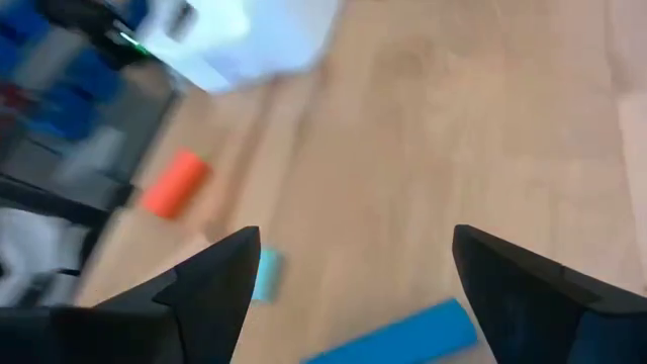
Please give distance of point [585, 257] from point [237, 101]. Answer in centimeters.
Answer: about 32.8 cm
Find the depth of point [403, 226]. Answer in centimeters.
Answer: about 18.4 cm
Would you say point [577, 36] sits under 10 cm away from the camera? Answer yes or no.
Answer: no
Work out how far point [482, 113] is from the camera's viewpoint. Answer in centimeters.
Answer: about 19.3 cm
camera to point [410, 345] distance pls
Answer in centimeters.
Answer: about 13.4 cm
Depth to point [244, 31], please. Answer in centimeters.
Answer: about 27.5 cm
